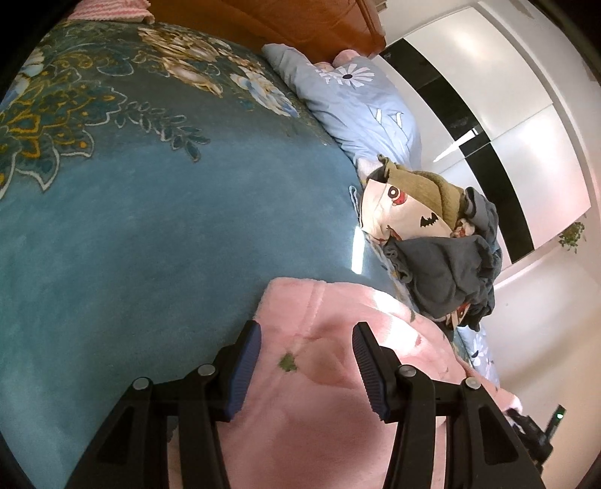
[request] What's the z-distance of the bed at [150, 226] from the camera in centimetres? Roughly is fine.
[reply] approximately 11 cm
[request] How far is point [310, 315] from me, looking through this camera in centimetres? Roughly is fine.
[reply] approximately 14 cm
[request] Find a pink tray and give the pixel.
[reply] not in frame
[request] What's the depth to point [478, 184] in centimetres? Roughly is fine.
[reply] approximately 135 cm
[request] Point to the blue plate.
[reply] blue plate not found
